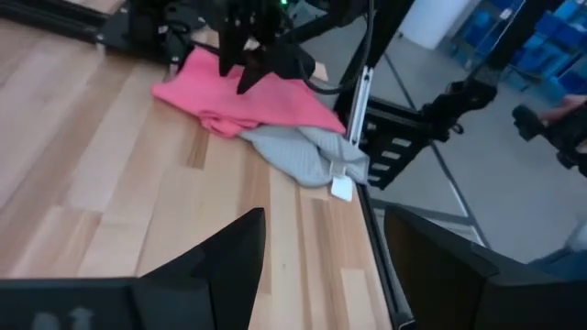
<question>tool tip to the small white tag at (341, 189), distance please</question>
<answer>34.4 cm</answer>
<question>Looking at the image, does the pink cloth at (280, 102) sit to the right of the end effector?</question>
<answer>no</answer>
<question>Going 20 cm along the direction the fingers point: short of the pink cloth at (280, 102) still?</question>
<answer>yes</answer>
